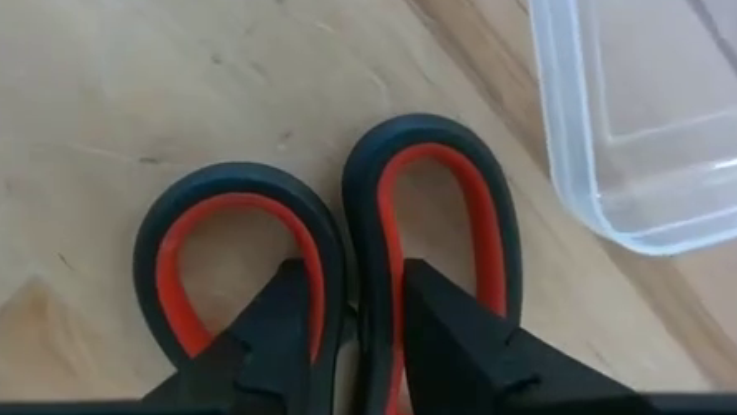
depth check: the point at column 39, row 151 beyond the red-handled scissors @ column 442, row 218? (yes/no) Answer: no
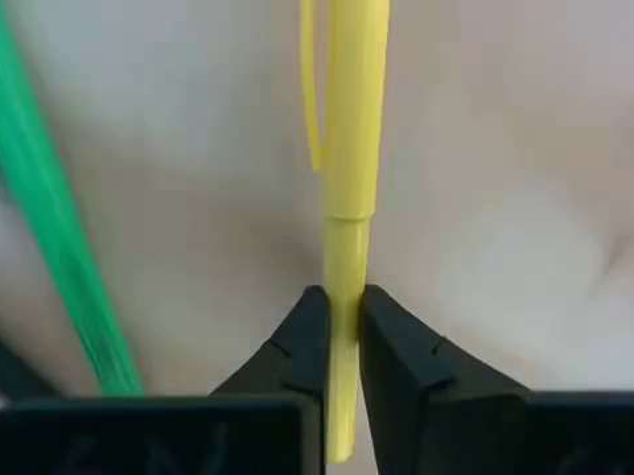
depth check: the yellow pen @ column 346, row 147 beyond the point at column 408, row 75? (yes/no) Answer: no
